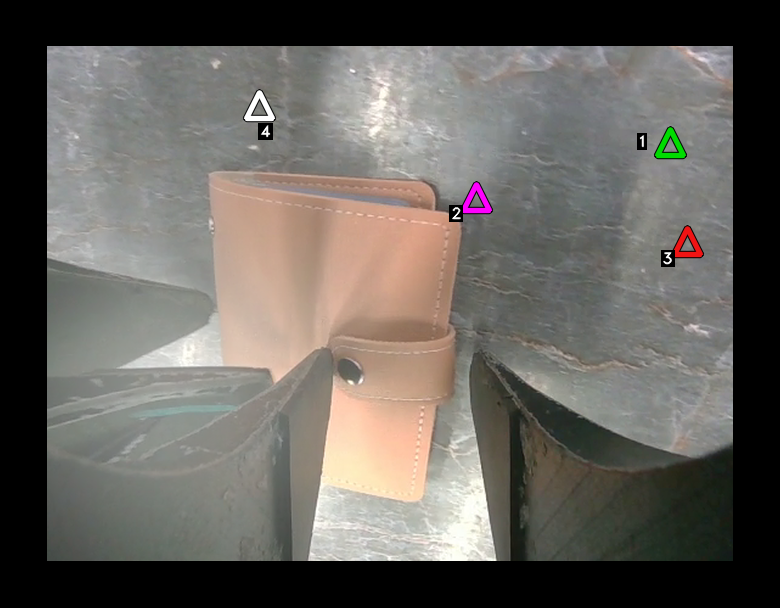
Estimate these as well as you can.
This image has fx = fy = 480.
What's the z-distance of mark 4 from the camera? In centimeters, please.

14.4

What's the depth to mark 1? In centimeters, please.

11.6

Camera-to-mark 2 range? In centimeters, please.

13.5

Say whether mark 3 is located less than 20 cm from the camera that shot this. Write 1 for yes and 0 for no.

1

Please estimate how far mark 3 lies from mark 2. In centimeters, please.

5.7

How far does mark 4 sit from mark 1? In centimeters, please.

11.5

